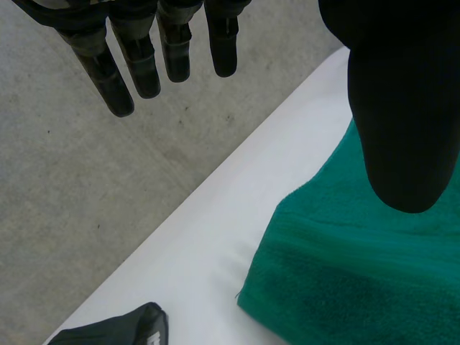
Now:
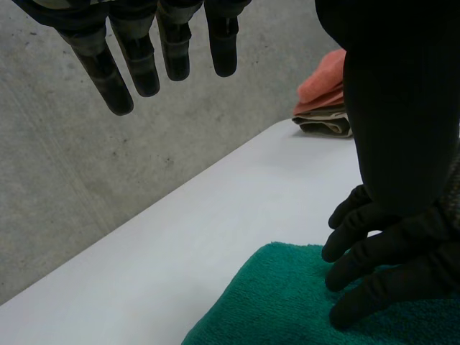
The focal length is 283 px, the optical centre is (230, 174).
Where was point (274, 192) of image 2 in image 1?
[334, 118]
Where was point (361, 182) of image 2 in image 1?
hidden
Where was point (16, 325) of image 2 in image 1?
[141, 267]
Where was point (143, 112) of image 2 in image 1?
[196, 78]
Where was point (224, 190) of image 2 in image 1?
[286, 131]
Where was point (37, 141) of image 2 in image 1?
[117, 125]
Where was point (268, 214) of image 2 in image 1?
[331, 137]
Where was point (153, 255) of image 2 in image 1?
[232, 197]
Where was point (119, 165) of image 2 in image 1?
[187, 131]
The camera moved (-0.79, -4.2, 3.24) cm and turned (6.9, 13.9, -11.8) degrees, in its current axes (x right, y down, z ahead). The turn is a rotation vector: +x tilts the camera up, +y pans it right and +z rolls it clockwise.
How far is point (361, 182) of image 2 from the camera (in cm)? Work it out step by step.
Match in image 1: hidden, so can't triangulate
Depth by eye ≈ 40.8 cm
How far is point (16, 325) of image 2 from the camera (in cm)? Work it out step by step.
Match in image 1: (141, 267)
Lens distortion: small
Corrected for the turn = (141, 267) rotated by (-6.9, -13.9, 11.8) degrees = (26, 289)
Disparity in y = 289 - 325 = -36 px
Pixels from centre = 289 - 174 = 115 px
Depth = (focal length · move down - pixels from centre · move ahead) / disparity = (283 · (-4.2) - 115 · 3.24) / (-36) = (-1188.6 - 372.6) / (-36) = -1561.2 / (-36) = 43.4 cm
